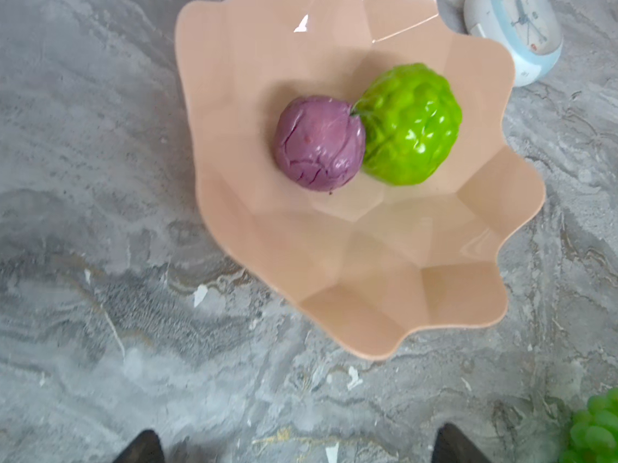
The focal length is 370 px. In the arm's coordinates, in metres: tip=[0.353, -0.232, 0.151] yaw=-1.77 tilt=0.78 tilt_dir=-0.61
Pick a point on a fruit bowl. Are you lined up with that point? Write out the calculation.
Fruit bowl: at (378, 256)
Spot straight below the gripper: (208, 383)
Offset right in the image ~ 0.111 m
Offset up in the image ~ 0.076 m
Image right, in the arm's axes = (cos(yaw), sin(yaw)) = (cos(-1.77), sin(-1.77)) = (-0.198, -0.980)
Image up, in the arm's axes = (-sin(yaw), cos(yaw)) = (0.980, -0.198)
Move = offset right * image right + offset up * image up = 0.111 * (-0.198, -0.980) + 0.076 * (0.980, -0.198) = (0.053, -0.124) m
Target = tip + move = (0.353, -0.232) + (0.053, -0.124) = (0.406, -0.356) m
Length of the move = sqrt(0.053**2 + (-0.124)**2) = 0.135 m
Lined up (within 0.02 m)? 0.135 >= 0.02, so no
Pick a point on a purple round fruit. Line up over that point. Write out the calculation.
Purple round fruit: at (320, 136)
Spot straight below the gripper: (208, 383)
Offset right in the image ~ 0.049 m
Offset up in the image ~ 0.131 m
Image right, in the arm's axes = (cos(yaw), sin(yaw)) = (cos(-1.77), sin(-1.77)) = (-0.198, -0.980)
Image up, in the arm's axes = (-sin(yaw), cos(yaw)) = (0.980, -0.198)
Move = offset right * image right + offset up * image up = 0.049 * (-0.198, -0.980) + 0.131 * (0.980, -0.198) = (0.119, -0.074) m
Target = tip + move = (0.353, -0.232) + (0.119, -0.074) = (0.472, -0.306) m
Length of the move = sqrt(0.119**2 + (-0.074)**2) = 0.140 m
Lined up already (within 0.02 m)? 0.140 >= 0.02, so no
